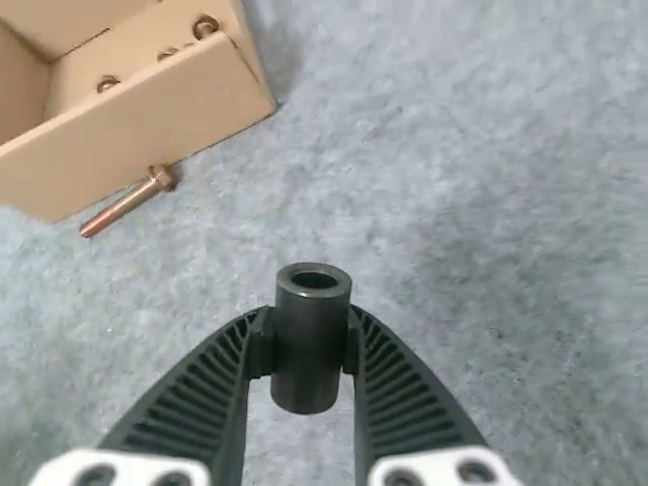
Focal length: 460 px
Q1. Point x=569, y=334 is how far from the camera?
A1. 20.2 cm

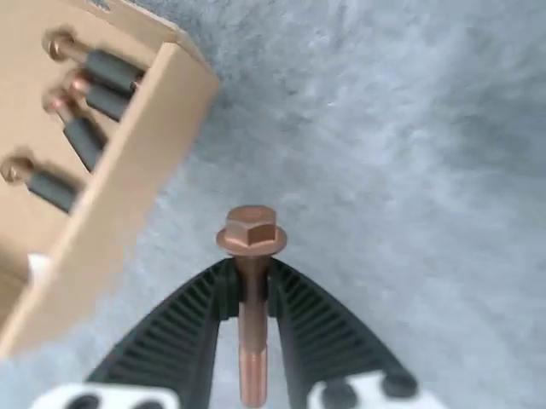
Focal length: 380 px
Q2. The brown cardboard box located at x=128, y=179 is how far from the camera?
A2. 20.1 cm

